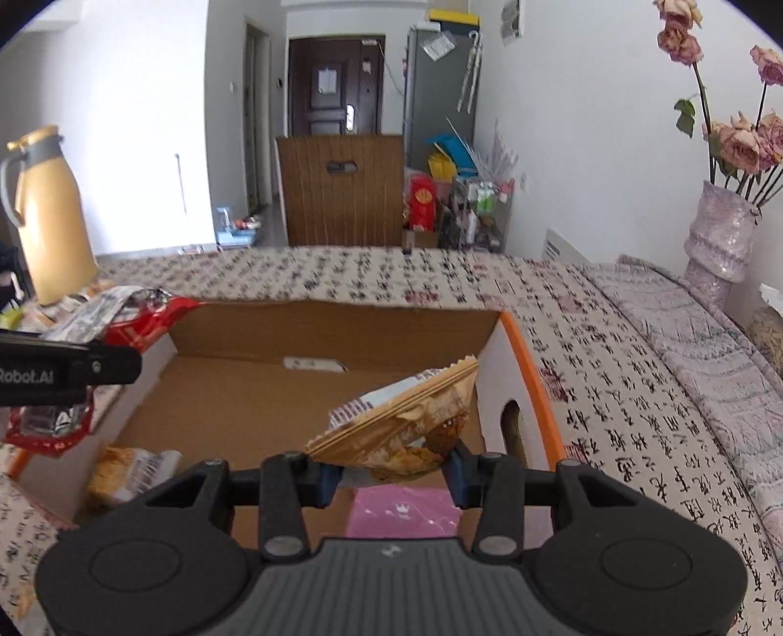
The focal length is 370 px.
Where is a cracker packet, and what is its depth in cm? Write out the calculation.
Location: (395, 433)
Edges: (324, 462), (470, 405)
Size in the image = sqrt((470 - 324)^2 + (462 - 405)^2) = 157 px
True size ≈ 4.9 cm
Depth = focal length * true size / size in the image = 370 * 4.9 / 157 = 11.5 cm
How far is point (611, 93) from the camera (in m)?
0.780
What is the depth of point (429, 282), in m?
0.495
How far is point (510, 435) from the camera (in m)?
0.236
